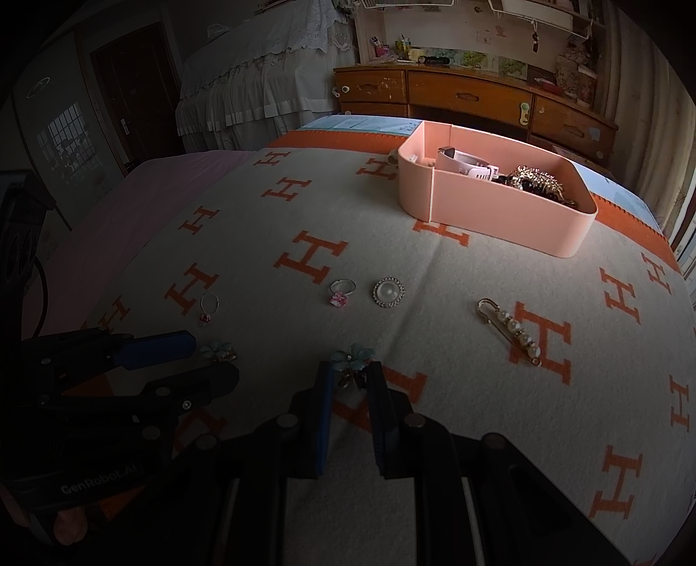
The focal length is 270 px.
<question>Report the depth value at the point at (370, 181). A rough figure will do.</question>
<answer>about 10 inches</answer>
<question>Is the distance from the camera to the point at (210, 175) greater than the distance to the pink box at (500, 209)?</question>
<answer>yep</answer>
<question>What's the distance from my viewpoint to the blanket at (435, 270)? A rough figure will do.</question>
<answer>about 7 inches</answer>
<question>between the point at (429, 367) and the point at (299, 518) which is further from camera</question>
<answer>the point at (429, 367)</answer>
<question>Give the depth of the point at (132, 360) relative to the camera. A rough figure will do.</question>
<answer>about 5 inches</answer>
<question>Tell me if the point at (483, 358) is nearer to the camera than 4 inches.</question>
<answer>nope</answer>
